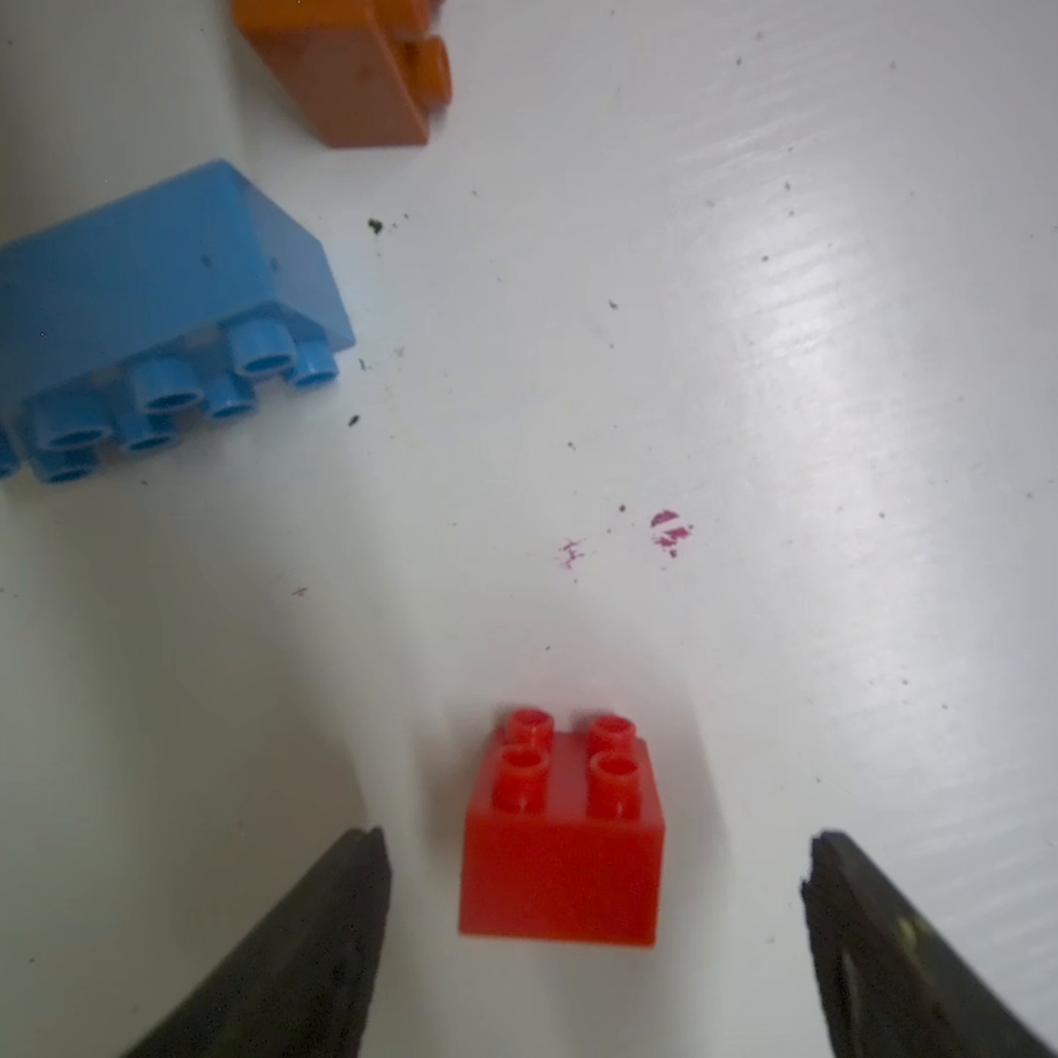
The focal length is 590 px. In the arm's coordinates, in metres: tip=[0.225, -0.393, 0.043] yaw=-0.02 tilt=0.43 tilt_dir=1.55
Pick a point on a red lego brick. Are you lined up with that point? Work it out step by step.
Red lego brick: pixel (560, 843)
Going straight down, the gripper lands at: (596, 861)
Gap right in the picture ≈ -0.006 m
Gap up in the picture ≈ 0.004 m
Picture right, in the arm's axes = (cos(yaw), sin(yaw)) = (cos(-0.02), sin(-0.02)) = (1.000, -0.020)
Picture up, in the arm's axes = (-sin(yaw), cos(yaw)) = (0.020, 1.000)
Move = gap right × picture right + gap up × picture up = -0.006 × (1.000, -0.020) + 0.004 × (0.020, 1.000) = (-0.006, 0.004) m
New position = tip + move = (0.225, -0.393) + (-0.006, 0.004) = (0.219, -0.389) m
Distance to move = √((-0.006)² + 0.004²) = 0.007 m
Lined up (within 0.02 m)? 0.007 < 0.02, so yes
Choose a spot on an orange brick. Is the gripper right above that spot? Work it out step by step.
Orange brick: pixel (366, 71)
Going straight down, the gripper lands at: (596, 861)
Gap right in the picture ≈ -0.035 m
Gap up in the picture ≈ 0.115 m
Picture right, in the arm's axes = (cos(yaw), sin(yaw)) = (cos(-0.02), sin(-0.02)) = (1.000, -0.020)
Picture up, in the arm's axes = (-sin(yaw), cos(yaw)) = (0.020, 1.000)
Move = gap right × picture right + gap up × picture up = -0.035 × (1.000, -0.020) + 0.115 × (0.020, 1.000) = (-0.033, 0.116) m
New position = tip + move = (0.225, -0.393) + (-0.033, 0.116) = (0.192, -0.277) m
Distance to move = √((-0.033)² + 0.116²) = 0.121 m
Lined up (within 0.02 m)? 0.121 ≥ 0.02, so no
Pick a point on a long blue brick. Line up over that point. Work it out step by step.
Long blue brick: pixel (74, 339)
Going straight down, the gripper lands at: (596, 861)
Gap right in the picture ≈ -0.074 m
Gap up in the picture ≈ 0.076 m
Picture right, in the arm's axes = (cos(yaw), sin(yaw)) = (cos(-0.02), sin(-0.02)) = (1.000, -0.020)
Picture up, in the arm's axes = (-sin(yaw), cos(yaw)) = (0.020, 1.000)
Move = gap right × picture right + gap up × picture up = -0.074 × (1.000, -0.020) + 0.076 × (0.020, 1.000) = (-0.072, 0.077) m
New position = tip + move = (0.225, -0.393) + (-0.072, 0.077) = (0.153, -0.316) m
Distance to move = √((-0.072)² + 0.077²) = 0.105 m
Lined up to begin with (within 0.02 m)? 0.105 ≥ 0.02, so no
